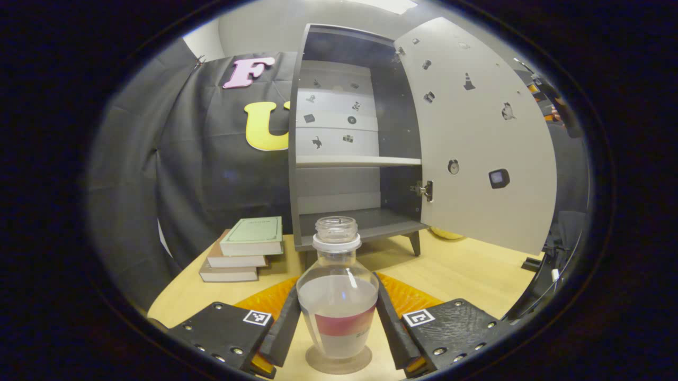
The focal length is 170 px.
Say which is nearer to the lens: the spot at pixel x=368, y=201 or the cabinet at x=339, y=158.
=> the cabinet at x=339, y=158
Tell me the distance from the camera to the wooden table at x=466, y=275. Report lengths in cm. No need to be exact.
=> It's roughly 32 centimeters from the lens.
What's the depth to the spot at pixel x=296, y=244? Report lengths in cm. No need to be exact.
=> Around 35 centimeters.
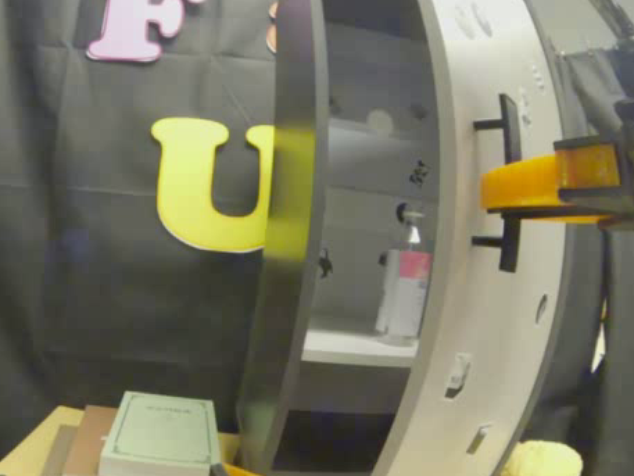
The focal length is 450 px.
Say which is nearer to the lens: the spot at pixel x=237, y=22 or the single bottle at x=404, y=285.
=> the single bottle at x=404, y=285
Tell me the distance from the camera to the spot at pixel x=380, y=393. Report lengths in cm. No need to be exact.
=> It's roughly 83 centimeters from the lens.
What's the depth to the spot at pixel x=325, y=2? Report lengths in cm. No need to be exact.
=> Around 70 centimeters.
